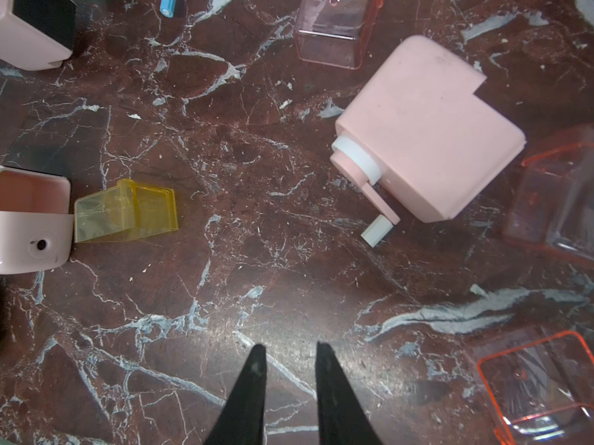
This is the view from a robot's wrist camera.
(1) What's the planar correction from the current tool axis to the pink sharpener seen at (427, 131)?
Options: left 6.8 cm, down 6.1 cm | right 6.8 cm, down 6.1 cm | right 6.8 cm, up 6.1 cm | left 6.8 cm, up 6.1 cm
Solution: right 6.8 cm, up 6.1 cm
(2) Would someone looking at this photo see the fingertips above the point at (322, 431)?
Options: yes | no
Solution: yes
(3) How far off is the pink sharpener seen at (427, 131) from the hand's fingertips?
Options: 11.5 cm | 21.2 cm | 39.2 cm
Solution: 11.5 cm
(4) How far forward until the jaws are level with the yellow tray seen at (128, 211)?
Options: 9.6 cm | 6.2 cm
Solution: 9.6 cm
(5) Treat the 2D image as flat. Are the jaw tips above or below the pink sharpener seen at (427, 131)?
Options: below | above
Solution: below
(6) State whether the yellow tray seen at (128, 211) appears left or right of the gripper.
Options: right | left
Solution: left
